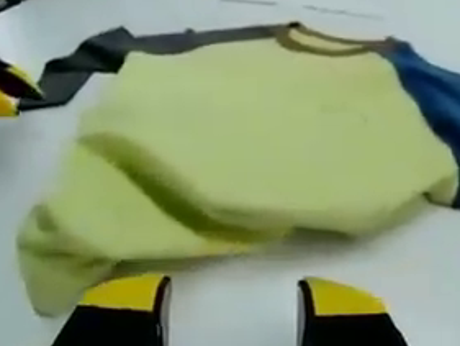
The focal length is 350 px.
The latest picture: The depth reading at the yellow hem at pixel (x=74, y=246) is 13.8 centimetres.
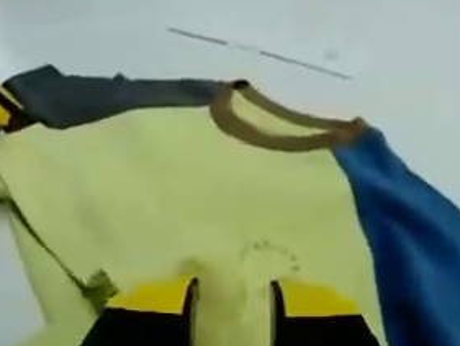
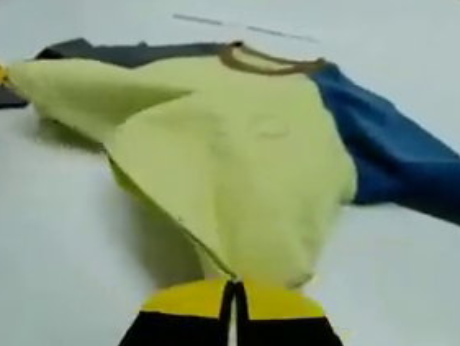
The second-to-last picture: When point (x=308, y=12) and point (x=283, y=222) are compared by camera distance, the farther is point (x=308, y=12).
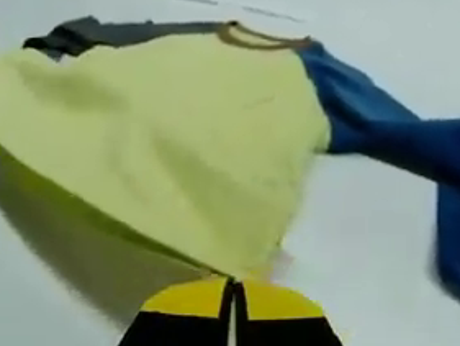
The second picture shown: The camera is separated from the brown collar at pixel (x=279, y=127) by 26.5 centimetres.
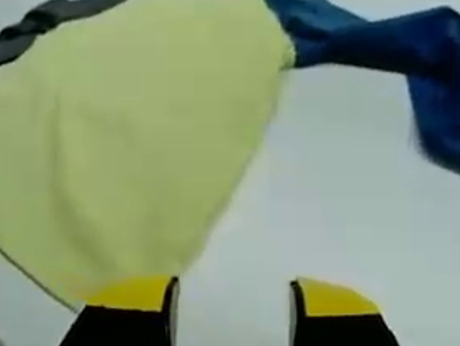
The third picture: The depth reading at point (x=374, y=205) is 21.6 centimetres.
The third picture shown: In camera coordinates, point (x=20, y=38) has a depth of 58.5 centimetres.
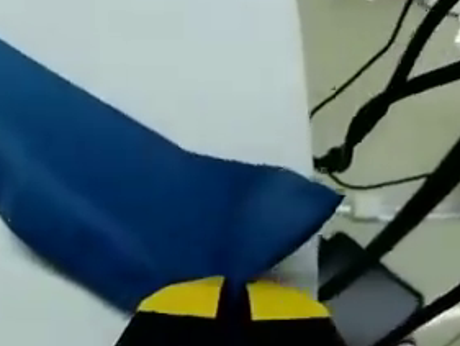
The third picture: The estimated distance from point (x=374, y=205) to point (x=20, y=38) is 70.7 centimetres.
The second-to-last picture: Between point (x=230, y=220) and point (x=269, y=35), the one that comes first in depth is point (x=230, y=220).
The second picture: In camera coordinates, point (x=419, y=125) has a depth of 25.7 centimetres.
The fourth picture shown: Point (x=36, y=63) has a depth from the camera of 28.5 centimetres.
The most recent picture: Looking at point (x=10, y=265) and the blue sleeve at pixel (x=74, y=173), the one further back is the blue sleeve at pixel (x=74, y=173).
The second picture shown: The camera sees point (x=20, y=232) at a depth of 18.9 centimetres.
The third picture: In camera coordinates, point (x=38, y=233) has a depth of 19.7 centimetres.
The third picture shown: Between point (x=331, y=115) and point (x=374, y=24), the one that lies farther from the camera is point (x=374, y=24).
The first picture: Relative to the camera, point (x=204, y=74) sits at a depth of 28.4 centimetres.
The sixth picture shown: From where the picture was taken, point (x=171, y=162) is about 17.6 centimetres away.
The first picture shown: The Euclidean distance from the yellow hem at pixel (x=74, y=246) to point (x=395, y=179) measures 15.6 centimetres.
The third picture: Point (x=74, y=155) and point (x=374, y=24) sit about 49.6 centimetres from each other.
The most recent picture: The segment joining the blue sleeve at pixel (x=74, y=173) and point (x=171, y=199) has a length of 5.6 centimetres.
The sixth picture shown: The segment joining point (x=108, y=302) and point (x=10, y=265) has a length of 5.4 centimetres.
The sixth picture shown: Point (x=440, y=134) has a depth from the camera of 136.1 centimetres.
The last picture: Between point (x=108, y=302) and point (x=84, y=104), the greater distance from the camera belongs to point (x=84, y=104).
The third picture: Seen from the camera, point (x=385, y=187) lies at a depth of 21.6 centimetres.
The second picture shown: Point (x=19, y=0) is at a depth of 96.5 centimetres.
